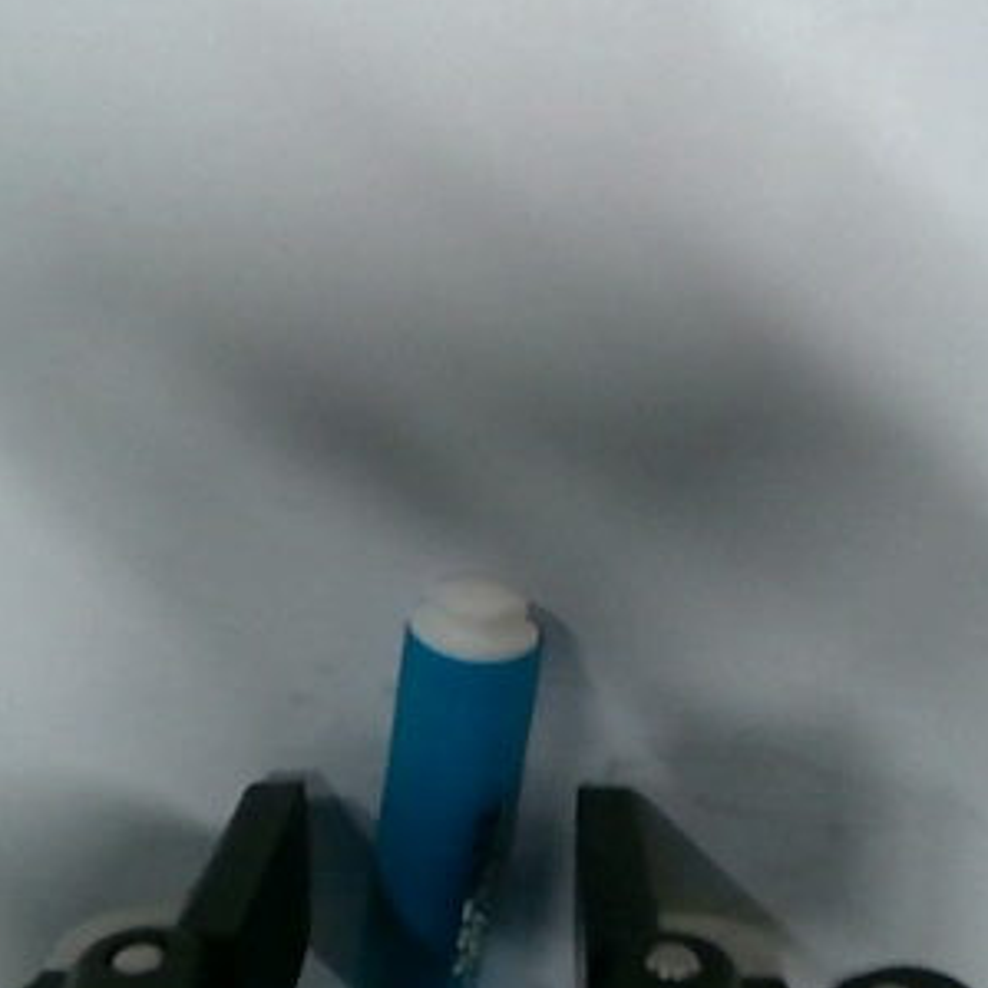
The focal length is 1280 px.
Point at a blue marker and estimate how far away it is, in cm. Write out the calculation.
Location: (470, 652)
Edge pixels: (376, 879), (490, 896)
Apparent span = sqrt((490 - 376)^2 + (896 - 879)^2) = 115 px
Real span ≈ 1.4 cm
Distance from the camera = focal length * real span / apparent span = 1280 * 1.4 / 115 = 15.6 cm
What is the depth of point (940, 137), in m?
0.143
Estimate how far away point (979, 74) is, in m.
0.141
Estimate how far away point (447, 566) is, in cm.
15.4
